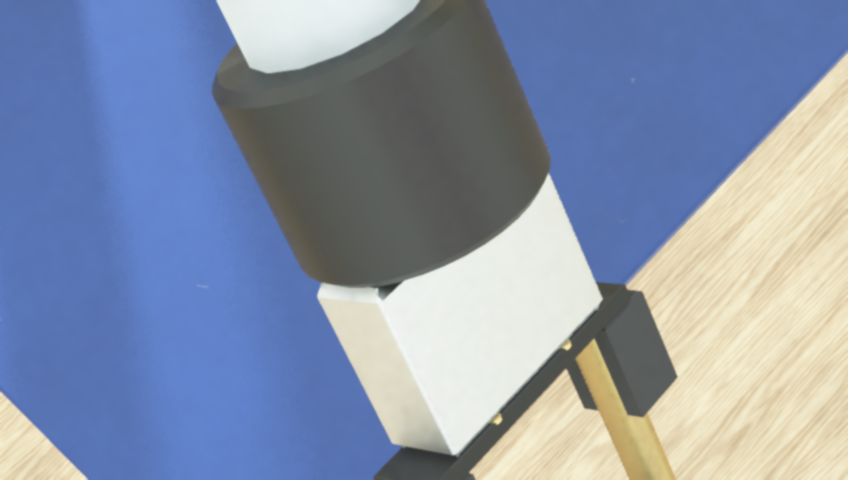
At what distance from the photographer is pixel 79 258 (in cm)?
74.4

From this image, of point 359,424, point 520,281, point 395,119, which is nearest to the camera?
point 395,119

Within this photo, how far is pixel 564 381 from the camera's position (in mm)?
1418

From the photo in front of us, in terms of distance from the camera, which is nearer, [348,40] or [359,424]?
[348,40]

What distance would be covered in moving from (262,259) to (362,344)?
0.28 metres

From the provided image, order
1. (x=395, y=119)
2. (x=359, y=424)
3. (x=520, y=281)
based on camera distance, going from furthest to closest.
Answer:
(x=359, y=424)
(x=520, y=281)
(x=395, y=119)

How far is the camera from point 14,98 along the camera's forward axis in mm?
759

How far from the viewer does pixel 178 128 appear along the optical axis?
0.76 m

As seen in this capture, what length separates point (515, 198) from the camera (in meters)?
0.45

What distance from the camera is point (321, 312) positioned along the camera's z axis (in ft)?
2.42

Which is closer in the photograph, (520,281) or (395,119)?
(395,119)

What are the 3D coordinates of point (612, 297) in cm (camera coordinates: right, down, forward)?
(5.6, 1.7, 51.6)

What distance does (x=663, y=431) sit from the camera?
1409mm

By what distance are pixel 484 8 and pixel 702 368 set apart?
1.01 m

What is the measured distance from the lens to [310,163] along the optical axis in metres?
0.43

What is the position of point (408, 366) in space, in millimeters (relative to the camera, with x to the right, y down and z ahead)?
(-4, 33, 460)

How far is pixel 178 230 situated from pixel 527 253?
0.29 m

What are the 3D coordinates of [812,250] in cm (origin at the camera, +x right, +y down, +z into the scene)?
(32.0, 0.9, 143.9)

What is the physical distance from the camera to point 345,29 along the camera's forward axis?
428 millimetres

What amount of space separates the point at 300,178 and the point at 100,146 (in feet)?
1.10

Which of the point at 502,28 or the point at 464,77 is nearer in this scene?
the point at 464,77

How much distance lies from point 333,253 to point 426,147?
4.0 cm

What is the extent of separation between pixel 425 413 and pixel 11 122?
1.159 feet
